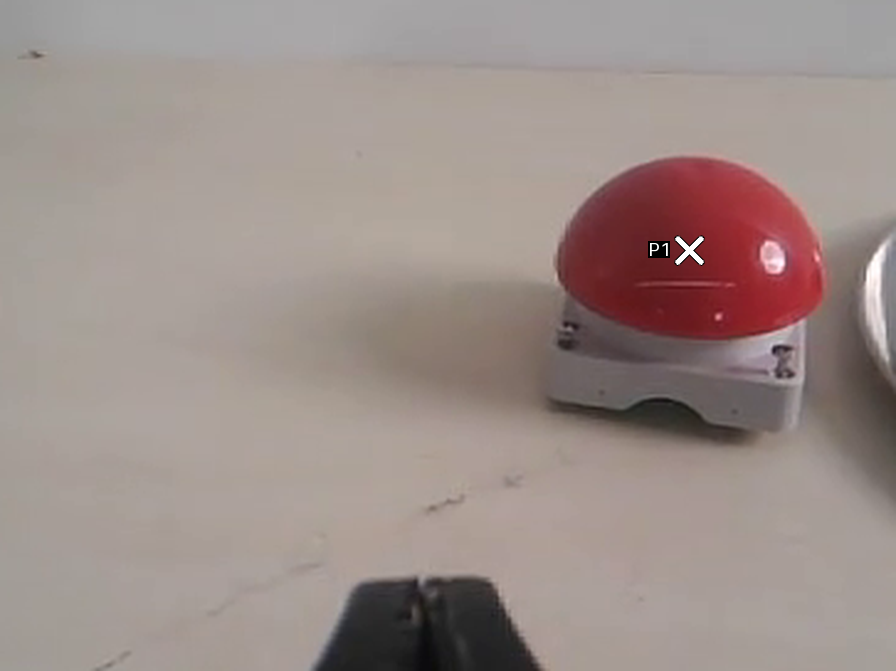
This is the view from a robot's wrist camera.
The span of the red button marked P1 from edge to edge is 77 millimetres.
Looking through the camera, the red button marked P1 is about 348 millimetres away.
